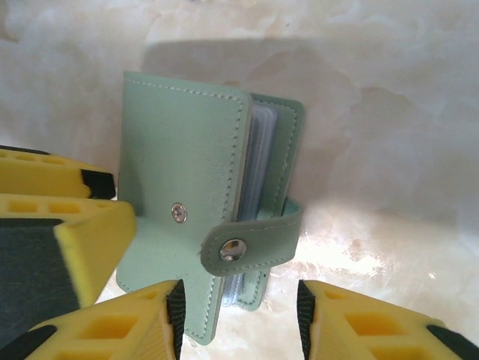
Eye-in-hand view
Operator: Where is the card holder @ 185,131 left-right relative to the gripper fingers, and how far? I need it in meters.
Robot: 0.021 m left
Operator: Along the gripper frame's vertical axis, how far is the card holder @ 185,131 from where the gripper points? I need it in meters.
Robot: 0.041 m up
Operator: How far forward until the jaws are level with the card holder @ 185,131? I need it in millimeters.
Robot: 42 mm
